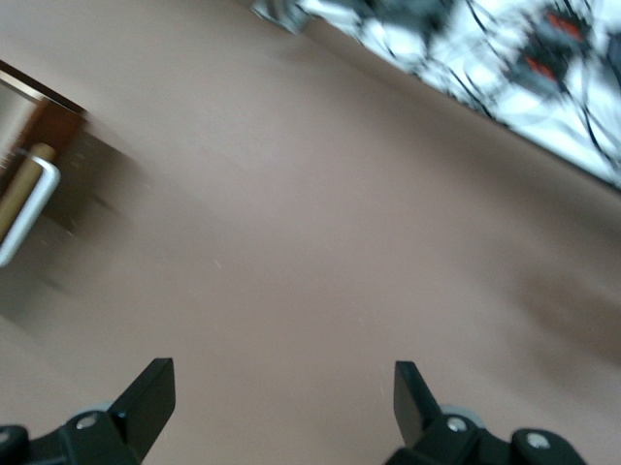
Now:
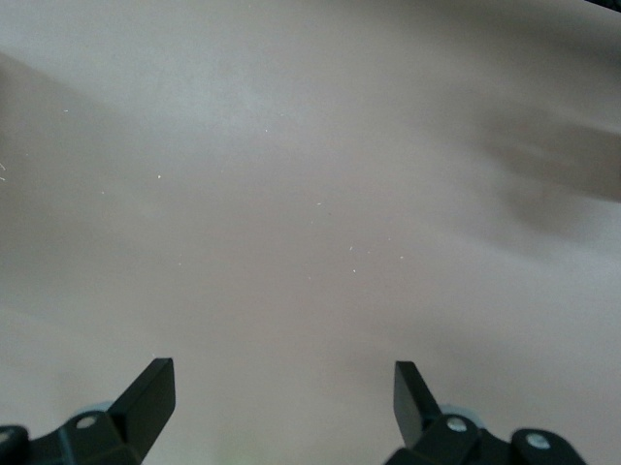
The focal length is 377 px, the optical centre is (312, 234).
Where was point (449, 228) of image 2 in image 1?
[477, 367]
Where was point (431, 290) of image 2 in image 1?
hidden
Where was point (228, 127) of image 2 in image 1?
[292, 233]
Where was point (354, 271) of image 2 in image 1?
[381, 391]
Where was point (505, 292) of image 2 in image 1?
hidden
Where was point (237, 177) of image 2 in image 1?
[289, 279]
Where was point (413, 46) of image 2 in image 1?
[470, 199]
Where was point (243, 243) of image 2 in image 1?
[281, 342]
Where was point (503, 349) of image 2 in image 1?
out of view
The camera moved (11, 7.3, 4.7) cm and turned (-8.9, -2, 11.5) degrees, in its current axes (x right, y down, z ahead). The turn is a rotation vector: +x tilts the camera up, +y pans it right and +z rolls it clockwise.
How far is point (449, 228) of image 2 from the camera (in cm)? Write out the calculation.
Match in image 1: (477, 367)
Lens distortion: small
Corrected for the turn = (477, 367) rotated by (8.9, 2, -11.5) degrees = (504, 271)
Disparity in x = 504 − 449 = 55 px
Pixels from centre = 504 − 312 = 192 px
Depth = (focal length × move right − pixels from centre × move ahead) ÷ disparity = (377 × 11 − 192 × 4.7) ÷ 55 = (4147 − 902.4) ÷ 55 = 3244.6 ÷ 55 = 59.0 cm
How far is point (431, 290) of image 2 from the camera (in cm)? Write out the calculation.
Match in image 1: hidden, so can't triangulate
Estimated depth ≈ 59.7 cm
